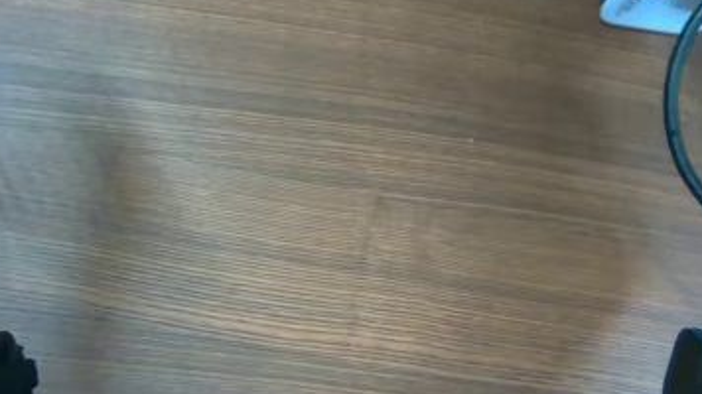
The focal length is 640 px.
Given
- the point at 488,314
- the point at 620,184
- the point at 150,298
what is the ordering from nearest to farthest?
the point at 150,298 < the point at 488,314 < the point at 620,184

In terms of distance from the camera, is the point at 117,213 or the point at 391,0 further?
the point at 391,0

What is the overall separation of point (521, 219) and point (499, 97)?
0.283 ft

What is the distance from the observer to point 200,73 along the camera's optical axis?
41.4cm

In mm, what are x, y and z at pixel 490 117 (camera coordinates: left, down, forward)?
(-95, -55, 437)

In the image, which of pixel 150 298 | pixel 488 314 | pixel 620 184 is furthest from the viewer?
pixel 620 184

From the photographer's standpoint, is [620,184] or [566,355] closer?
[566,355]

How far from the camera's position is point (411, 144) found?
424mm

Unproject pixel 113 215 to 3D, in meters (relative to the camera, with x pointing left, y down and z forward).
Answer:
(0.143, 0.011, 0.387)

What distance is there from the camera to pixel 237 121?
41.1 centimetres

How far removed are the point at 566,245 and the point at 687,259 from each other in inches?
3.40

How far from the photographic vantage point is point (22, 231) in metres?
0.377

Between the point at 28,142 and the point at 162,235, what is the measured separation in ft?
0.333

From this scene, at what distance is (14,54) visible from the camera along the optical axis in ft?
1.309

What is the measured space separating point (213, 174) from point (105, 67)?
0.329 ft

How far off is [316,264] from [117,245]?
0.391ft

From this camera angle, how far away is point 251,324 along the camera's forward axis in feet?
1.262

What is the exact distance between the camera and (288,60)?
42.5cm

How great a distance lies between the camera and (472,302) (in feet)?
1.336

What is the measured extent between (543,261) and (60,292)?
0.296 metres

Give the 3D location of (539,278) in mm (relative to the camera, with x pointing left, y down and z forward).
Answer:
(-121, 52, 417)

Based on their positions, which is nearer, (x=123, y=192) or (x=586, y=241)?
(x=123, y=192)

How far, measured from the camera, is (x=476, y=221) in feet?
1.374
